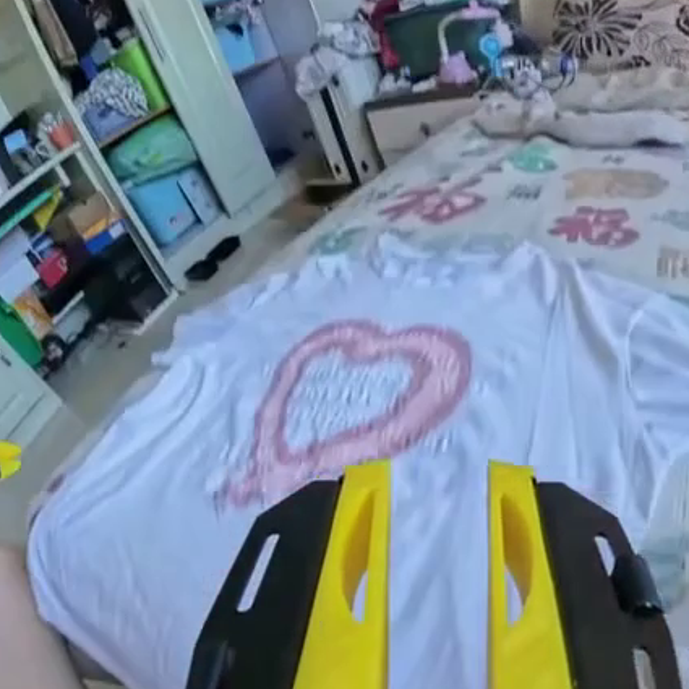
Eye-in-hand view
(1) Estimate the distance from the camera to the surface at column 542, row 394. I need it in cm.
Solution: 38.3 cm
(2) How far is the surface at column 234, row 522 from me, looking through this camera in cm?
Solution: 40.7 cm
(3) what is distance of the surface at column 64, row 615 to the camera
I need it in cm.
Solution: 43.4 cm
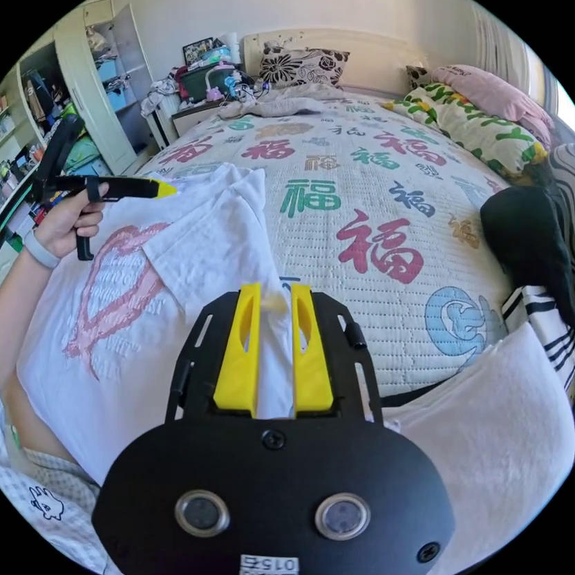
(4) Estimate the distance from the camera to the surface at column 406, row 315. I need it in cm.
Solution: 18.2 cm
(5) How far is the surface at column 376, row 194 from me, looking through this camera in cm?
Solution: 27.9 cm
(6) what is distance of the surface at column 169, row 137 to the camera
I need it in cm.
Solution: 125.5 cm
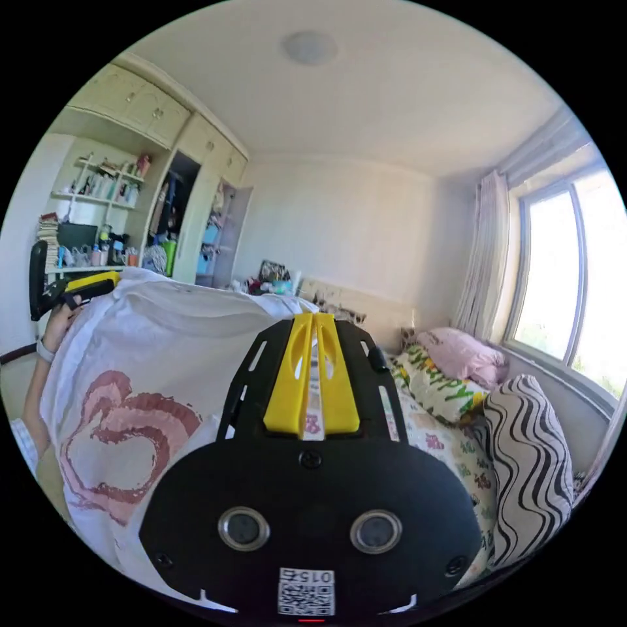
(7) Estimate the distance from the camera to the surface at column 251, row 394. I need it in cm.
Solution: 6.8 cm
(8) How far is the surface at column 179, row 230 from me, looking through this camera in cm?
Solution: 169.8 cm
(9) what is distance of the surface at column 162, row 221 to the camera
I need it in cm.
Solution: 146.1 cm
